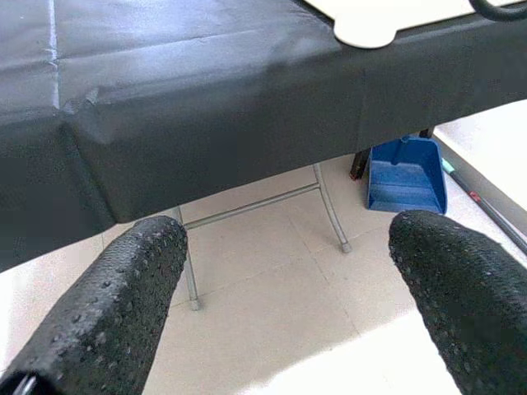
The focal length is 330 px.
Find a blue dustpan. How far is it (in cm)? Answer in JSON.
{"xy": [417, 181], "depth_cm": 107.7}
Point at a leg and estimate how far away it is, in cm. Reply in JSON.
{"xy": [344, 243], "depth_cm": 98.1}
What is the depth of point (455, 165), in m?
1.153
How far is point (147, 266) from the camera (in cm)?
7.3
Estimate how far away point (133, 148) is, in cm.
24.2
